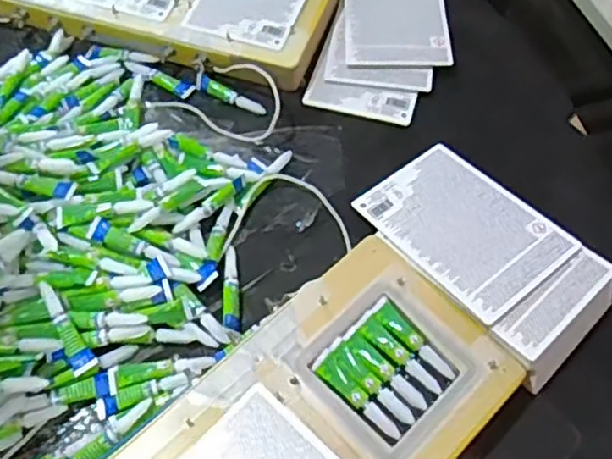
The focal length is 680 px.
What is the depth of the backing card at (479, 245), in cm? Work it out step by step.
Endpoints: (399, 170), (537, 287)
Actual size ≈ 16.0 cm
Apparent size = √((537 − 399)² + (287 − 170)²) = 181 px
Distance from the camera = focal length × actual size ÷ apparent size = 680 × 16.0 ÷ 181 = 60.1 cm
